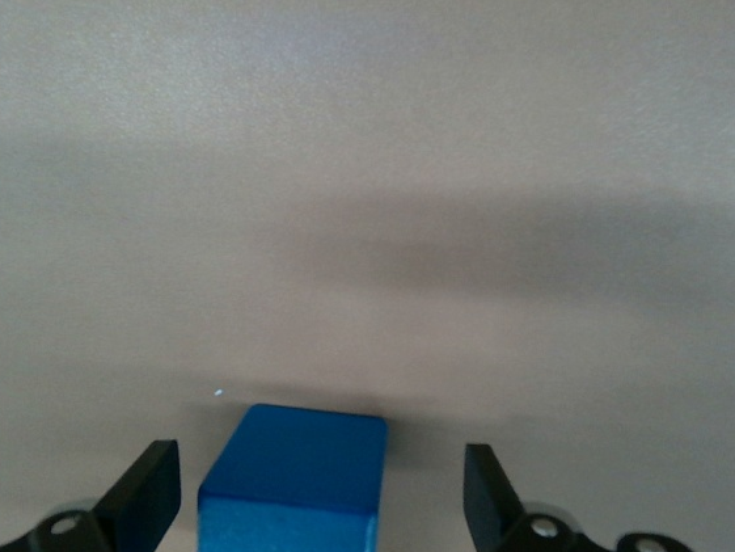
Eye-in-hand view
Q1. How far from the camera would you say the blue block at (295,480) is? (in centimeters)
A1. approx. 13.9 cm

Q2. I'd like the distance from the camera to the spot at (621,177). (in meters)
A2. approx. 0.150 m

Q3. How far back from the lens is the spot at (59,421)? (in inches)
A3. approx. 7.2 in

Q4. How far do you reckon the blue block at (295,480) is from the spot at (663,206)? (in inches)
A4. approx. 5.3 in

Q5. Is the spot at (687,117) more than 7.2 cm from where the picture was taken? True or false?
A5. true

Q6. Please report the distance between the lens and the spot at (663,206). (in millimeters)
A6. approx. 152 mm

